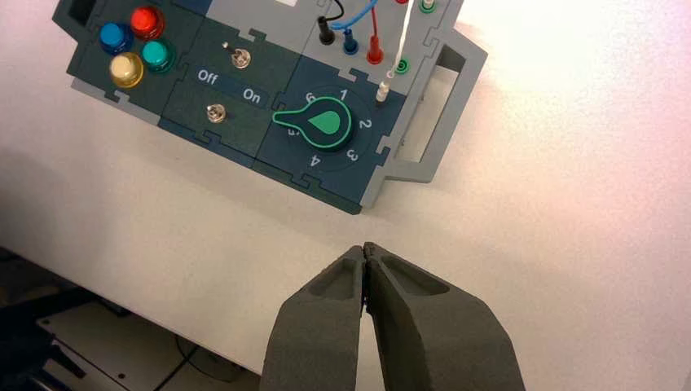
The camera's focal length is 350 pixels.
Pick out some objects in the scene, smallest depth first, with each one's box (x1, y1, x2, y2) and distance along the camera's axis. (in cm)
white plug cable: [376, 0, 415, 103], 27.2 cm
green button: [309, 111, 341, 135], 27.8 cm
red plug cable: [367, 7, 384, 64], 29.2 cm
black plug cable: [317, 0, 345, 46], 29.5 cm
gray toy control panel: [54, 0, 486, 214], 30.9 cm
green button: [142, 41, 173, 72], 31.2 cm
red button: [131, 7, 165, 41], 31.3 cm
yellow button: [110, 52, 144, 89], 31.6 cm
blue button: [99, 23, 133, 55], 31.8 cm

